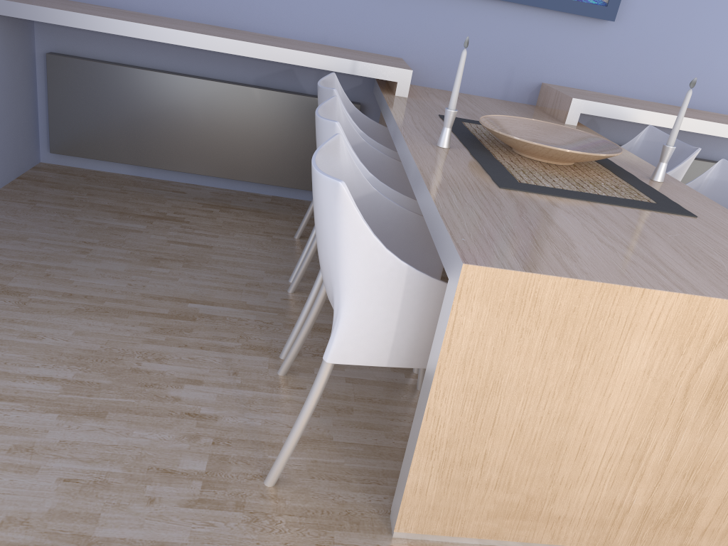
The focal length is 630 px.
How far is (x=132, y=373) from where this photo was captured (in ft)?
6.17

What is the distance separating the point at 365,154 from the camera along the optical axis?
2.28m

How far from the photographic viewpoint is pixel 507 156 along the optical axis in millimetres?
2110

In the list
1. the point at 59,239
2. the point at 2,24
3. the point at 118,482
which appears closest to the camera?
the point at 118,482

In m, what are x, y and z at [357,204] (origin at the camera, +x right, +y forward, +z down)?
(-0.02, 1.76, -0.19)

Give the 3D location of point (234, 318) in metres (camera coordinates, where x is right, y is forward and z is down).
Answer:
(-0.47, 2.27, 0.16)

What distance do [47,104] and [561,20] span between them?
2.65 metres

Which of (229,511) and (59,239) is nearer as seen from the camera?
(229,511)

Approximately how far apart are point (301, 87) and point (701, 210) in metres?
2.10

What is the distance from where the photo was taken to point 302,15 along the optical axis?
3.15m

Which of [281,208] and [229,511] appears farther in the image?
[281,208]

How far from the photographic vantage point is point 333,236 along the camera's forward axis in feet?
4.50

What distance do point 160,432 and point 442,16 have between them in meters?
2.48

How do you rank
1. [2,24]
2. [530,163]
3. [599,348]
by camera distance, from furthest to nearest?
[2,24] > [530,163] > [599,348]

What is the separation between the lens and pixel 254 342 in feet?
7.05

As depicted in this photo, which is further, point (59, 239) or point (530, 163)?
point (59, 239)

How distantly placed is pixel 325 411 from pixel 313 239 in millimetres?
767

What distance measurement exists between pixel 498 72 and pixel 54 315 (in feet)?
8.01

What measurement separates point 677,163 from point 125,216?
8.13 ft

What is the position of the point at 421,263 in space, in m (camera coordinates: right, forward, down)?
(0.17, 1.84, -0.03)

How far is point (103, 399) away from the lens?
175cm

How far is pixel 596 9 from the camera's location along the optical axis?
3147mm

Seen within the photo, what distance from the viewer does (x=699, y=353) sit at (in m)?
1.31
